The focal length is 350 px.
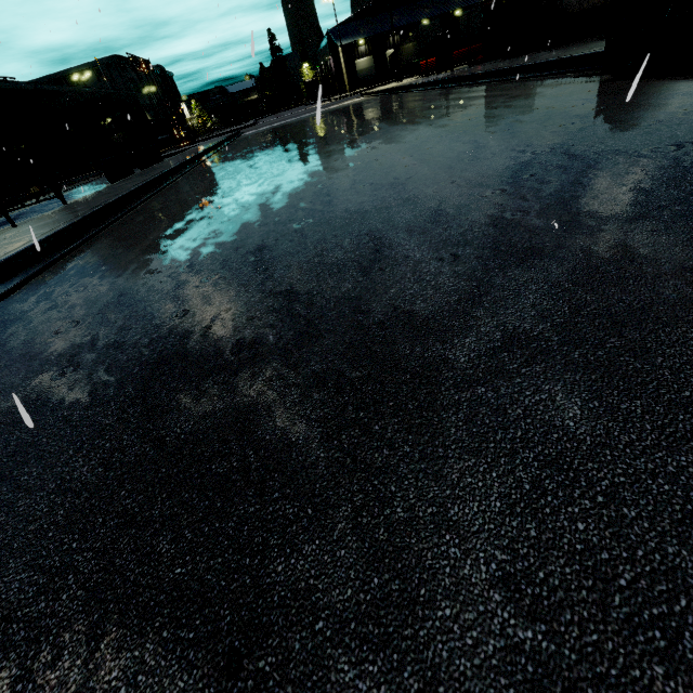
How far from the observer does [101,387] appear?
1994 mm

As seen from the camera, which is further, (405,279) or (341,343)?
(405,279)

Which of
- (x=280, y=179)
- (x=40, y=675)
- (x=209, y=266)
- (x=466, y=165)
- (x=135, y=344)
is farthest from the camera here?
(x=280, y=179)

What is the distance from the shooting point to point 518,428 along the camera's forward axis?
1.14 metres

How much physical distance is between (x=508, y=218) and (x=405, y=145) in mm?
4181

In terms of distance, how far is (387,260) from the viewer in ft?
7.91

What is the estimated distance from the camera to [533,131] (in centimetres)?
439

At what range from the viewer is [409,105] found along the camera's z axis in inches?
466

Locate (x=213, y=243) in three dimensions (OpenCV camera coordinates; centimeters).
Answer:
(-149, -116, 389)

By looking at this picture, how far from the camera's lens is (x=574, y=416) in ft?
3.67

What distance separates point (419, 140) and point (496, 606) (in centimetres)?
665

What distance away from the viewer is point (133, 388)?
190 centimetres

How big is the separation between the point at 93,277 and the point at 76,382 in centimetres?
246

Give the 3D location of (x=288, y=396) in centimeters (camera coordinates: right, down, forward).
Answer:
(-26, 22, 153)

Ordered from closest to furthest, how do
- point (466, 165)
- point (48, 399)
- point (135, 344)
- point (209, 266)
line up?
1. point (48, 399)
2. point (135, 344)
3. point (209, 266)
4. point (466, 165)

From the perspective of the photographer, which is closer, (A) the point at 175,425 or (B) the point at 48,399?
(A) the point at 175,425

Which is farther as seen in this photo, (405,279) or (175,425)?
(405,279)

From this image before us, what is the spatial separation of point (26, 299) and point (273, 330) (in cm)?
376

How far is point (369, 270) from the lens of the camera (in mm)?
2354

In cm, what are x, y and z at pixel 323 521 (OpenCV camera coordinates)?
(-7, 53, 105)

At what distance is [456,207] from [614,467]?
8.07ft

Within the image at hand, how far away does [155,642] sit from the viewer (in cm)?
90

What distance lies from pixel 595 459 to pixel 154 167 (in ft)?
63.8
